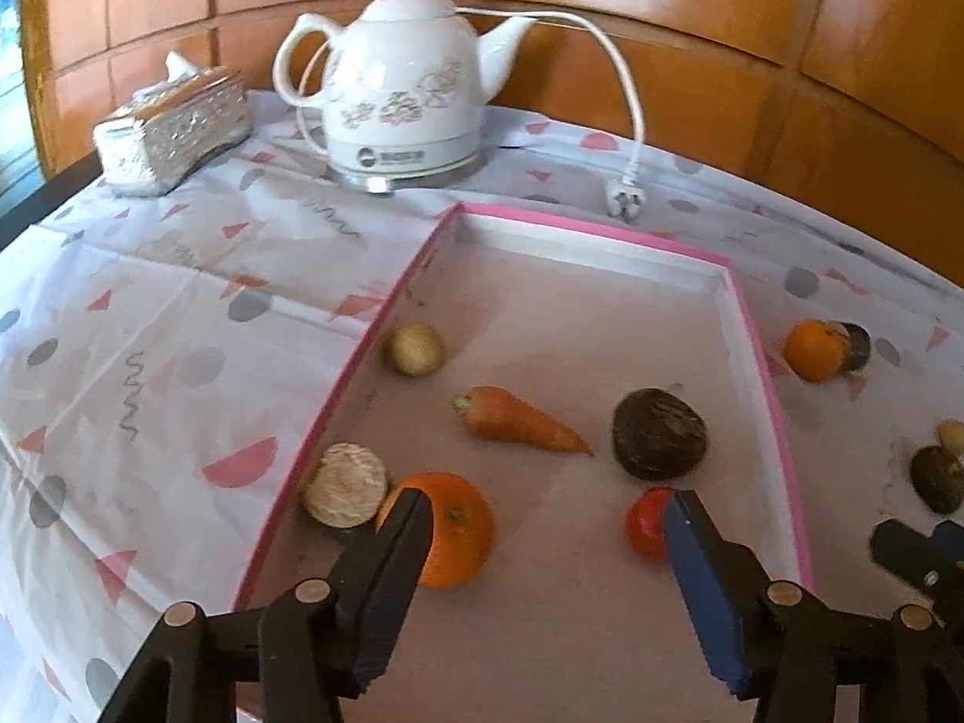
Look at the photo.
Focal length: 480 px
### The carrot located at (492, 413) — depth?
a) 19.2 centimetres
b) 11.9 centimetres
a) 19.2 centimetres

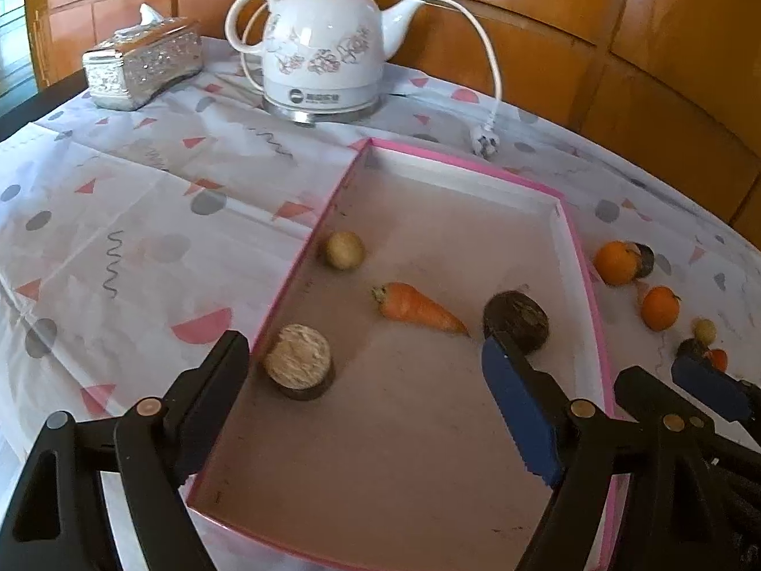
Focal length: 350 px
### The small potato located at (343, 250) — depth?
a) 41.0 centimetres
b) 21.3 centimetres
b) 21.3 centimetres

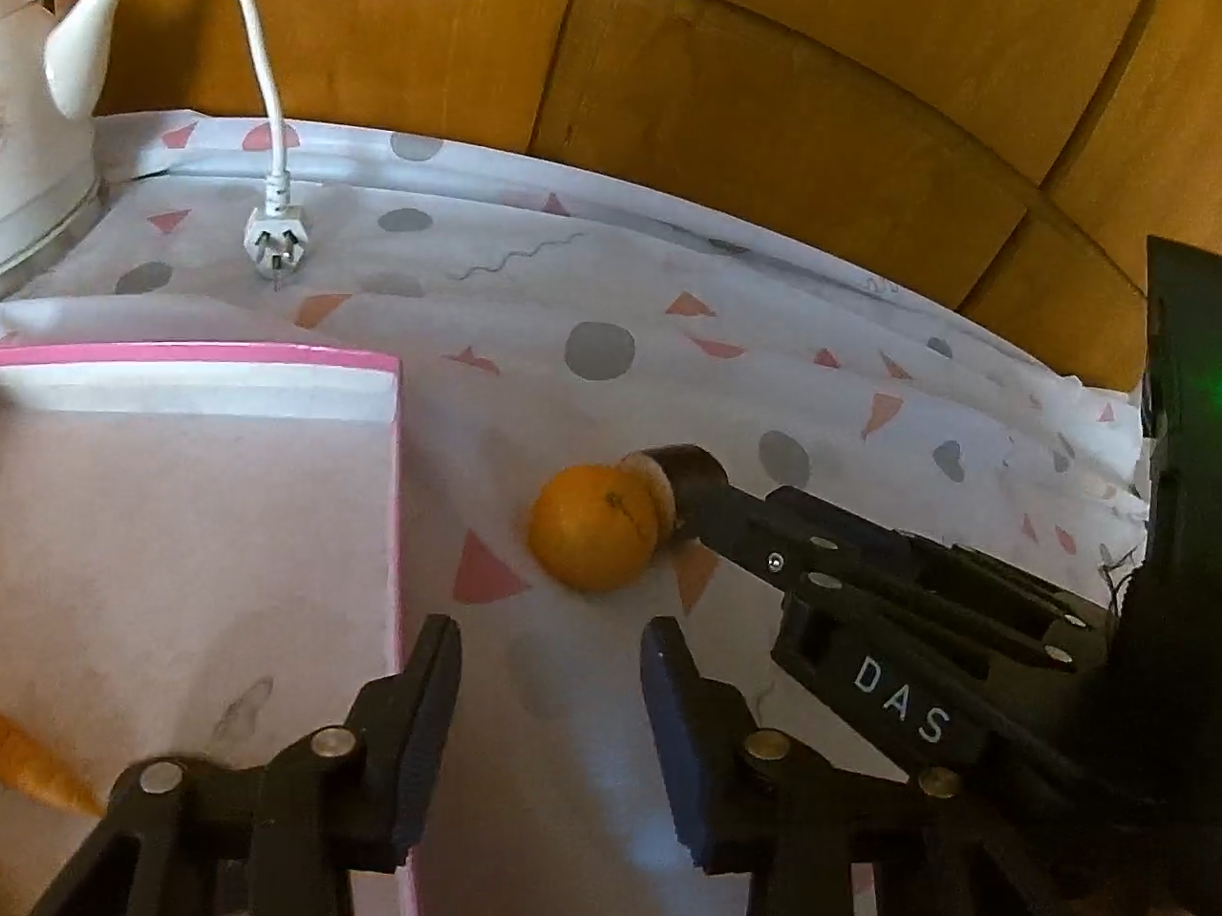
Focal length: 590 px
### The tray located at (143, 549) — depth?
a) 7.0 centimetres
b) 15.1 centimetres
b) 15.1 centimetres

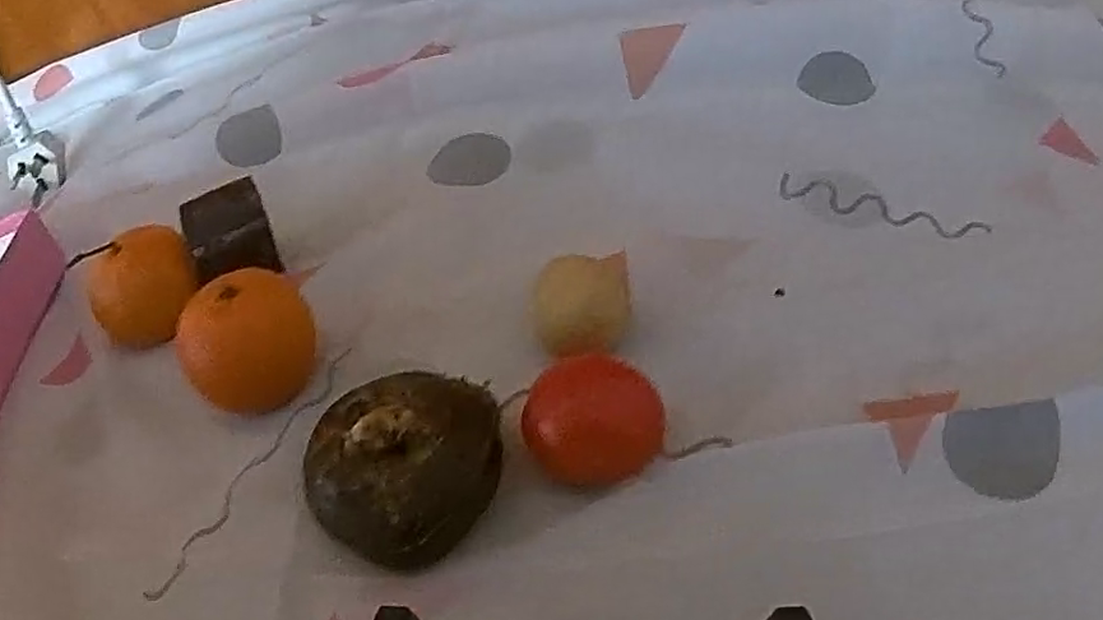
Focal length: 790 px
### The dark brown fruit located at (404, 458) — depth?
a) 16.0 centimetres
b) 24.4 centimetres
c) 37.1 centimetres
a) 16.0 centimetres

